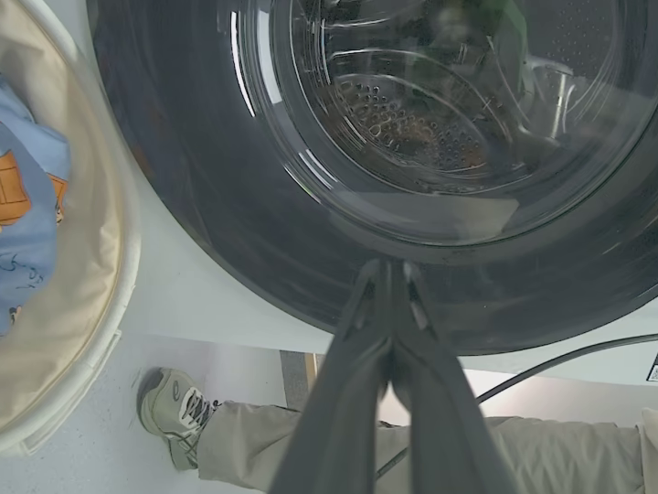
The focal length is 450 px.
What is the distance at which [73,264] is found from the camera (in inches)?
11.27

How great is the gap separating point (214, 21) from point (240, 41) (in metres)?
0.018

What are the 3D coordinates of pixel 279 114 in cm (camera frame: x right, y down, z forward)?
(-3.2, -8.5, 29.5)

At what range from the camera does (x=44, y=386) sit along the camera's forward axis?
267 millimetres

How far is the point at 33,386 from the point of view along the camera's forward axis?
26.6cm

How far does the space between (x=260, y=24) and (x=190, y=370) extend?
548 millimetres

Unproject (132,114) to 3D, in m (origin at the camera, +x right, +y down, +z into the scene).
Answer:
(-0.113, -0.076, 0.275)

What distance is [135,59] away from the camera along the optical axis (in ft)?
0.851

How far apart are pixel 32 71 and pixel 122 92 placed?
0.145ft

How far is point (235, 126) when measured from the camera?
0.289 meters

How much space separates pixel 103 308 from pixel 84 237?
0.044 metres

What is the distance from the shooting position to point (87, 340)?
28.1 cm

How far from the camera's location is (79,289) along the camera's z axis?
283mm

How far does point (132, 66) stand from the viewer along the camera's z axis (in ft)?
0.857

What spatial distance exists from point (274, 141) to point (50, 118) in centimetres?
12.3

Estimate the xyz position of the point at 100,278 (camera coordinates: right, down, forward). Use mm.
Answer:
(-132, 18, 286)

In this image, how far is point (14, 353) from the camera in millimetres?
269
